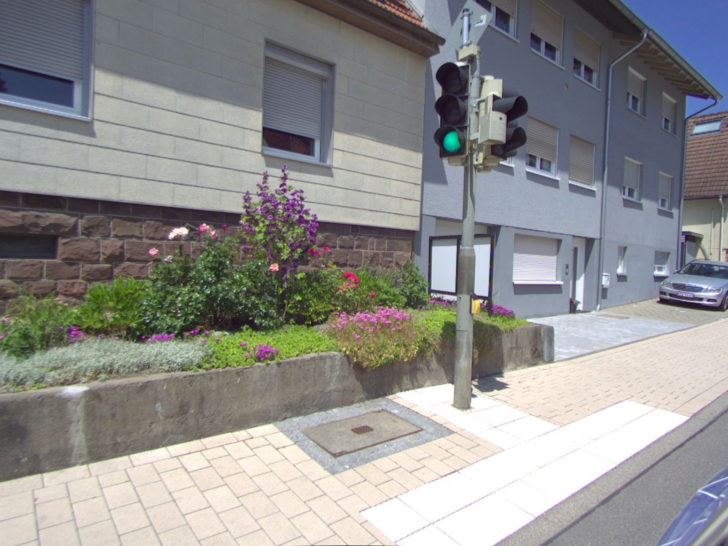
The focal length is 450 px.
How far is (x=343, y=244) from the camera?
7.30 metres

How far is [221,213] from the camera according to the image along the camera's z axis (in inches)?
236

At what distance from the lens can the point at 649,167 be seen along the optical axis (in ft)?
50.9

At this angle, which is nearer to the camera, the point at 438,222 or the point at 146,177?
the point at 146,177

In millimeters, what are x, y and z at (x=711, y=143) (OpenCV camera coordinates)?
(18545, -6674, 24649)

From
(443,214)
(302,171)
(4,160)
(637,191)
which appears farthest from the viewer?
(637,191)

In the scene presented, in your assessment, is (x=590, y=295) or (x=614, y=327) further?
(x=590, y=295)

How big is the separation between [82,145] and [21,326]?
91.0 inches

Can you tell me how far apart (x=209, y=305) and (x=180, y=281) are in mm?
500

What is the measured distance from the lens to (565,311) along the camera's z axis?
39.9ft

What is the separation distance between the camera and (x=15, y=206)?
4.56 m

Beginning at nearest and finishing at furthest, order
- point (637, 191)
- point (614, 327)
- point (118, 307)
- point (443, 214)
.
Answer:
point (118, 307)
point (443, 214)
point (614, 327)
point (637, 191)

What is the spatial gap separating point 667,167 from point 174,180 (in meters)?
17.4

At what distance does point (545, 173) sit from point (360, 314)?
817 centimetres

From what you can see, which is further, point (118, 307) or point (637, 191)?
point (637, 191)

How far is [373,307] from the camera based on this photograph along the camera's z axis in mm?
5197

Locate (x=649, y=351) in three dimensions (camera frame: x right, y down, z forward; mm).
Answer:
(4708, 1248, 7645)

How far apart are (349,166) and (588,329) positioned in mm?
6148

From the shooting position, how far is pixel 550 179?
11485 mm

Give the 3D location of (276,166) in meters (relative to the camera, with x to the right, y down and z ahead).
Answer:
(-1.25, -1.47, 6.44)

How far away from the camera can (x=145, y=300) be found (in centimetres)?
417

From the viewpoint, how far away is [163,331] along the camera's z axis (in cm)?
409

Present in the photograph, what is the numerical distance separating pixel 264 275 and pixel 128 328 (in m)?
1.36
